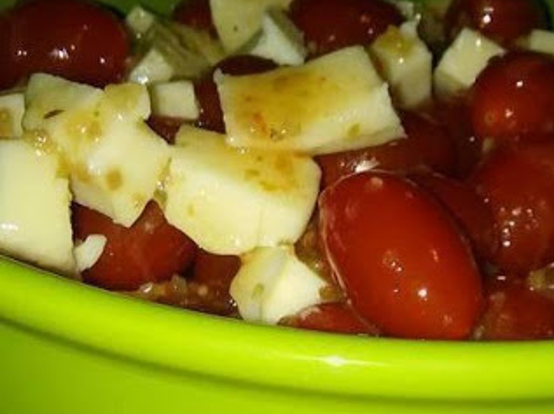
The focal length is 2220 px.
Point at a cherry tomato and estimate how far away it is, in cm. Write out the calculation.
Pixel: (401, 257)
Opposite edges: (338, 182), (467, 336)
Apparent size = √((467 − 338)² + (336 − 182)²) = 201 px
Actual size ≈ 2.9 cm
Distance = focal length × actual size ÷ apparent size = 2220 × 2.9 ÷ 201 = 32.0 cm
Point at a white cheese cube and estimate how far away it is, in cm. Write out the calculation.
Pixel: (310, 105)
Opposite edges: (222, 110), (390, 102)
Apparent size = √((390 − 222)² + (110 − 102)²) = 168 px
Actual size ≈ 2.7 cm
Distance = focal length × actual size ÷ apparent size = 2220 × 2.7 ÷ 168 = 35.7 cm
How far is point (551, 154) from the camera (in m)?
0.36
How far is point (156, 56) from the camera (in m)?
0.39
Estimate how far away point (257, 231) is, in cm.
34.5
